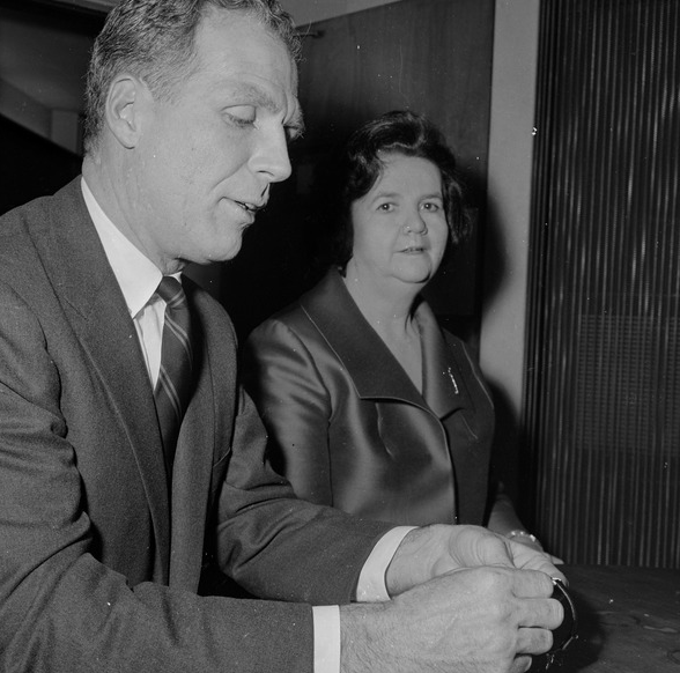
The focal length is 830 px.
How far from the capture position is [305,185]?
1.14 m

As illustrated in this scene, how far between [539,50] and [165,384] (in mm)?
723

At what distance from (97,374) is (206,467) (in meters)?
0.22

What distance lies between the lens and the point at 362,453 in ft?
3.82

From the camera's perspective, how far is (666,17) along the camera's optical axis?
1.21m

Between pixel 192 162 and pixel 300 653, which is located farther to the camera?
pixel 192 162

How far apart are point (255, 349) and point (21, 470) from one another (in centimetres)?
40

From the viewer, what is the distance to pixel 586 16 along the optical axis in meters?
1.22

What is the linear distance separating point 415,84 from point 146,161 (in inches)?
15.7

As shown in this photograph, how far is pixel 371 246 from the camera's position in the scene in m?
1.20

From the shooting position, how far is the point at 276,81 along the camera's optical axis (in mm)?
1075

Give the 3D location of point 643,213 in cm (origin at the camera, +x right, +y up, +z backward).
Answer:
(44, 18, -122)

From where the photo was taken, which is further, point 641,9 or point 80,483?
point 641,9

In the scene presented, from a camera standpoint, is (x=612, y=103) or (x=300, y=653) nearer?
(x=300, y=653)

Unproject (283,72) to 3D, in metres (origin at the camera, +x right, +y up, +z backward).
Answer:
(-0.07, 0.35, -1.08)

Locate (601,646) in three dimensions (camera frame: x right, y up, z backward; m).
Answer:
(0.33, -0.39, -1.06)

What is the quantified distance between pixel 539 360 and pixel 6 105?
83 cm

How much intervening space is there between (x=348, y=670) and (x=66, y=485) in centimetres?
37

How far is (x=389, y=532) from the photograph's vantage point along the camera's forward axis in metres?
1.12

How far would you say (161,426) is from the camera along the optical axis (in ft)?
3.44

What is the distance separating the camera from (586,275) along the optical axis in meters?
1.22
